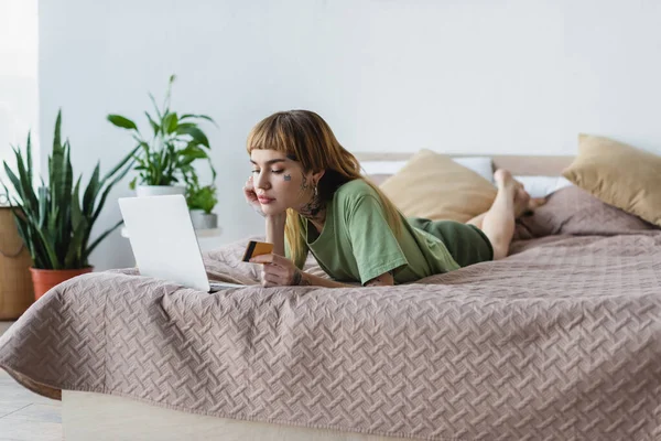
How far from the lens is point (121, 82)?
400 cm

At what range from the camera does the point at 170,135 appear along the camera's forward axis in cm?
362

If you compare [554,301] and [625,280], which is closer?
[554,301]

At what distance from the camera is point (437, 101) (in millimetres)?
3598

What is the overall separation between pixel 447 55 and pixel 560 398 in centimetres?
248

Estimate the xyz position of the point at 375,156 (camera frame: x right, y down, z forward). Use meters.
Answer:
(0.21, -0.30, 3.62)

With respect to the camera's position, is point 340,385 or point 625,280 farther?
point 625,280

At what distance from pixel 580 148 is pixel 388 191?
0.81m

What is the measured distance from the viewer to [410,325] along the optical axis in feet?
4.64

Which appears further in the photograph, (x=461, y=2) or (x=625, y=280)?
(x=461, y=2)

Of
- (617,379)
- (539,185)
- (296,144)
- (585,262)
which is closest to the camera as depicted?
(617,379)

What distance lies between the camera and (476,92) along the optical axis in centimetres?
354

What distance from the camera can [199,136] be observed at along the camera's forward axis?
3533mm

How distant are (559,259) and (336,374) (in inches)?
44.9

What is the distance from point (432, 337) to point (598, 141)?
203 centimetres

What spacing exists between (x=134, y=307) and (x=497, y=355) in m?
0.73

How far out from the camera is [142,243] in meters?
1.70

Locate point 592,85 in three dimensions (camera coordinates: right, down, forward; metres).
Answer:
(1.14, -0.59, 3.38)

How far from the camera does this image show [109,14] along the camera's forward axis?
13.1ft

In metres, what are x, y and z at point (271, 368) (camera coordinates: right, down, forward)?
(-0.11, 0.28, 1.48)

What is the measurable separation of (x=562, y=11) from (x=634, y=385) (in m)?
2.45

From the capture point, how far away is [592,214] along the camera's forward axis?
2910mm

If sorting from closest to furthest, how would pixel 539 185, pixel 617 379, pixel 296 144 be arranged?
pixel 617 379 < pixel 296 144 < pixel 539 185
